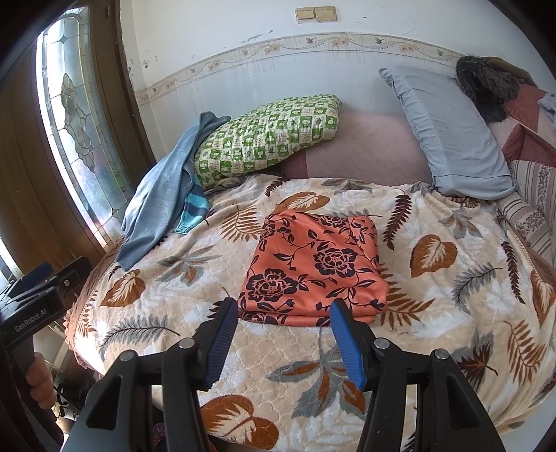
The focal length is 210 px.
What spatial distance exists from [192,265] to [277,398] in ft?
1.122

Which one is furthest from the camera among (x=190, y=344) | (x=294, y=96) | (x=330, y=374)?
(x=294, y=96)

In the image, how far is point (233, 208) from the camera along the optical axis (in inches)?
23.85

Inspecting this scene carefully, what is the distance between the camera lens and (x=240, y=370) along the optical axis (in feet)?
0.909

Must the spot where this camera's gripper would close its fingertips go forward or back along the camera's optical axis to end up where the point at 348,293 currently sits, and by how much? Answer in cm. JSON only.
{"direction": "forward", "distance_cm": 16.6}

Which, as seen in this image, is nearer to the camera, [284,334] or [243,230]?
[284,334]

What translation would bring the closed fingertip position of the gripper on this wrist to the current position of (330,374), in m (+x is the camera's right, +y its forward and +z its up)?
(0.068, 0.128, -0.147)

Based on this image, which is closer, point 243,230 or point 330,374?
point 330,374

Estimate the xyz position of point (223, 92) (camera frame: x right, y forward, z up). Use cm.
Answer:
(-28.7, 83.1, 75.4)

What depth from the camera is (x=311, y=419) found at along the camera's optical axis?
0.213m

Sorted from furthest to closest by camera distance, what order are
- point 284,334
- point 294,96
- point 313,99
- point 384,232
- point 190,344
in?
point 294,96
point 313,99
point 384,232
point 284,334
point 190,344

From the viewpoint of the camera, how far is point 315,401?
0.232 metres

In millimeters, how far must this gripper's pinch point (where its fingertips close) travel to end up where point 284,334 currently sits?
215

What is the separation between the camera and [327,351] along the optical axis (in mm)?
285

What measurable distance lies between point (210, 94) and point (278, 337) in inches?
43.84

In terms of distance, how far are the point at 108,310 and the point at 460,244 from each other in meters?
0.878

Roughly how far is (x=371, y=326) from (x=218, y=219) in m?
0.470

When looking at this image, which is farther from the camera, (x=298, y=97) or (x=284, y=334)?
(x=298, y=97)

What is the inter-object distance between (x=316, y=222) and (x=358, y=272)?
159 millimetres

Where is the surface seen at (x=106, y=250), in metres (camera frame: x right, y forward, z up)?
(-0.899, 0.821, -0.026)

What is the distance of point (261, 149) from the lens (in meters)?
0.616

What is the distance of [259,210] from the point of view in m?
0.599

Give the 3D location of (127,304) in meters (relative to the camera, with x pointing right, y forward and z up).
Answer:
(-0.357, 0.385, -0.137)

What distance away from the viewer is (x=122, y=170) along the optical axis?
2.845 feet

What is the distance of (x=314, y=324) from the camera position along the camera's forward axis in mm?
308

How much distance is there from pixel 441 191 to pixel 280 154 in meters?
0.523

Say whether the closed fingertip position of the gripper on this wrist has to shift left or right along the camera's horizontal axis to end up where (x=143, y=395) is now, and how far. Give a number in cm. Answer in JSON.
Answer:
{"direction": "left", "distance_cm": 5.5}
